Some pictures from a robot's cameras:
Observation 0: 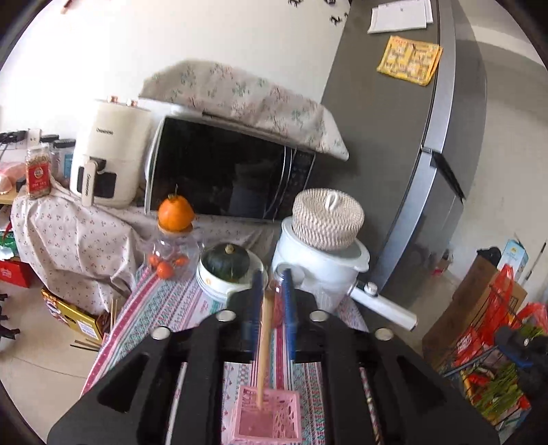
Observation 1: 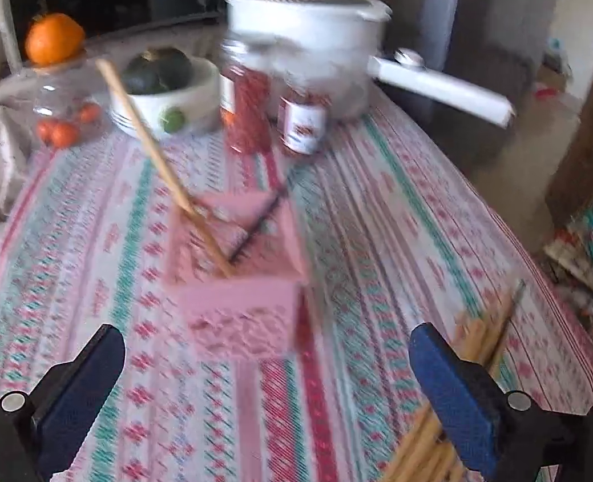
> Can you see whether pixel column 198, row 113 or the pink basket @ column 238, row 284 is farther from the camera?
Pixel column 198, row 113
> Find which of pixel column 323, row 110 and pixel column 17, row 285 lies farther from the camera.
Pixel column 323, row 110
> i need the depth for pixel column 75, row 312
~25.7 cm
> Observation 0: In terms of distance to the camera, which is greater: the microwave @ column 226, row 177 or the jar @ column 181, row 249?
The microwave
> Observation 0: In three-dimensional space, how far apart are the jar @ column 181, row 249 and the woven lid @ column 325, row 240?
~32.8 cm
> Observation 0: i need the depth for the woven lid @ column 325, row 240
~41.3 cm
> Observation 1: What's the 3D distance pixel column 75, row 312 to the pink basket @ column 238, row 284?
~18.5 cm
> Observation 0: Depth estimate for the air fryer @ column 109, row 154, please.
~40.1 cm
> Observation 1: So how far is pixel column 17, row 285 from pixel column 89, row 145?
~24.3 cm
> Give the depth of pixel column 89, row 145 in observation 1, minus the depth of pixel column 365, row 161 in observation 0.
-24.1 cm
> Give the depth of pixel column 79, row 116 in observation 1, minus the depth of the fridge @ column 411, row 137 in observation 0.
-7.4 cm
